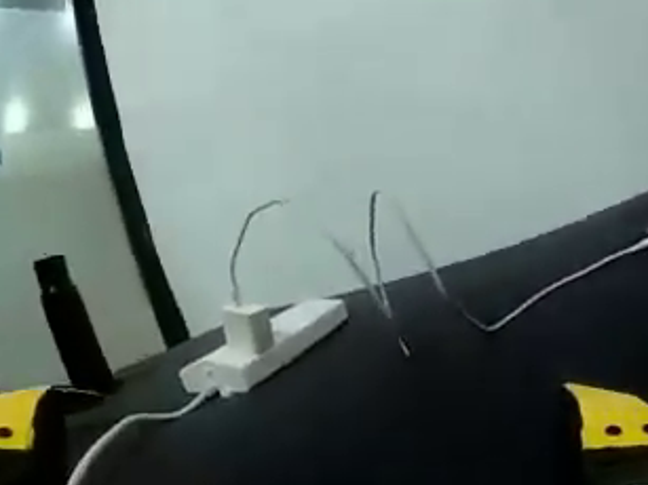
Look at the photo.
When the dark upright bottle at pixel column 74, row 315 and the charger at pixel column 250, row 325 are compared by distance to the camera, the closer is the charger.
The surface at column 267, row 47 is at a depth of 772mm.
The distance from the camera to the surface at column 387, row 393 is 285mm.
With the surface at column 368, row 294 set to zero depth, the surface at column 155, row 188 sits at 356mm.
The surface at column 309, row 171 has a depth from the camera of 786mm.
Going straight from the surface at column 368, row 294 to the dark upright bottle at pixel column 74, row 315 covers 443mm.
